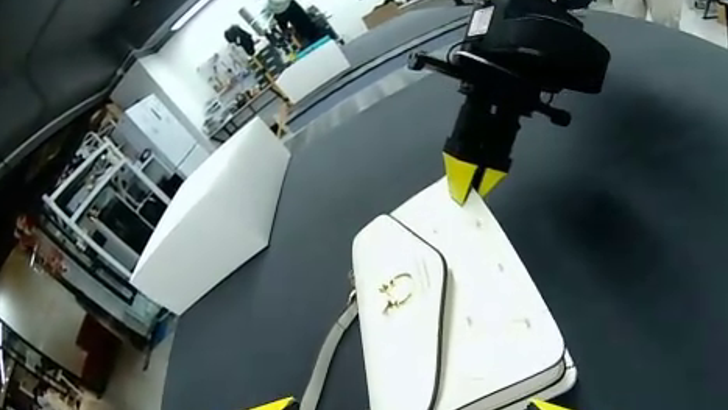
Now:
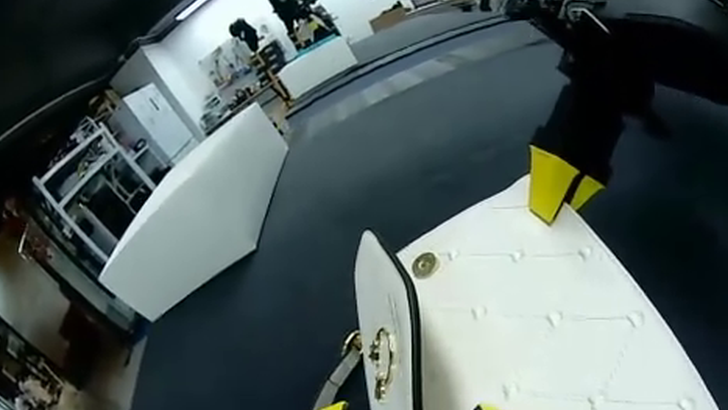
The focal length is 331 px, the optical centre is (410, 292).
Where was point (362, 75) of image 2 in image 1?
[355, 78]
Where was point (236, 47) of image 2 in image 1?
[232, 52]
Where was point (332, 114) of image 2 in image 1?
[328, 120]
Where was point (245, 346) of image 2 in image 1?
[263, 324]
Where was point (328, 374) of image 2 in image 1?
[327, 336]
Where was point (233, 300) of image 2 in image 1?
[251, 289]
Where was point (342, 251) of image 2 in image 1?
[337, 243]
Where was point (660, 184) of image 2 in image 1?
[594, 168]
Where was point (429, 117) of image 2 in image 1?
[410, 122]
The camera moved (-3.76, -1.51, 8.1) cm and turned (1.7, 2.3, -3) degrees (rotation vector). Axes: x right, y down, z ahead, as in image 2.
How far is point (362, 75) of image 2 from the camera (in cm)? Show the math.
Match in image 1: (355, 78)
Lens distortion: too large to triangulate
Depth ≈ 99.1 cm
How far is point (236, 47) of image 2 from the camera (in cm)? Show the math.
Match in image 1: (232, 52)
Lens distortion: too large to triangulate
Depth ≈ 343.8 cm
